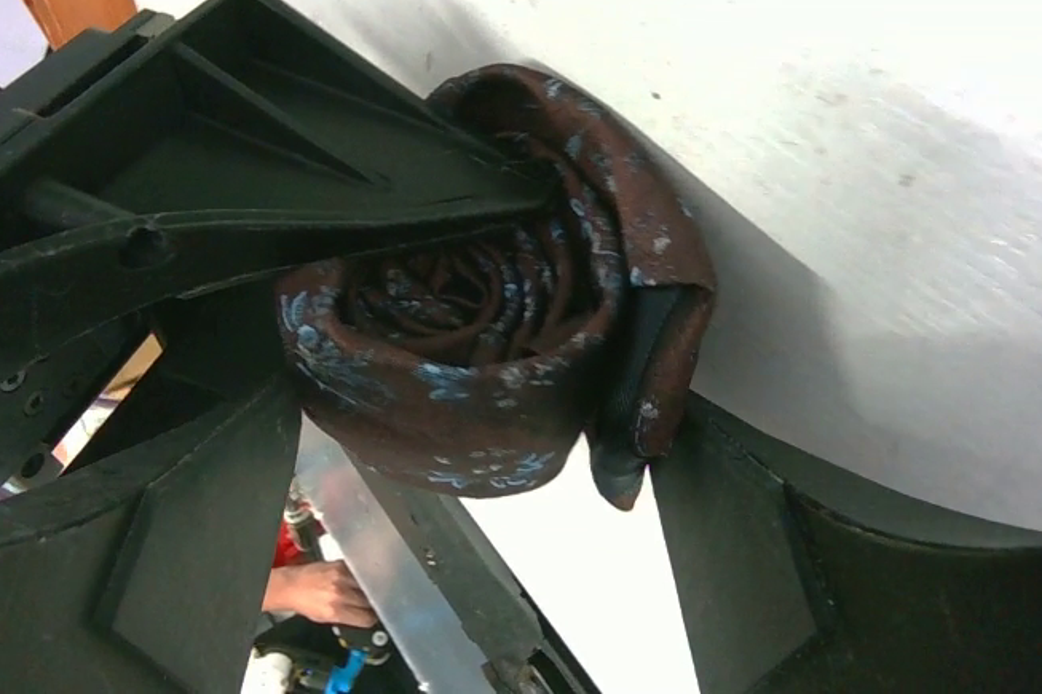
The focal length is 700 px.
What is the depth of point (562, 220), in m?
0.140
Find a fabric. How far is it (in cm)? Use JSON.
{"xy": [509, 342], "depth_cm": 12.9}
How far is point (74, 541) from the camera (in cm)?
6.7
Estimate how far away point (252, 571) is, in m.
0.119
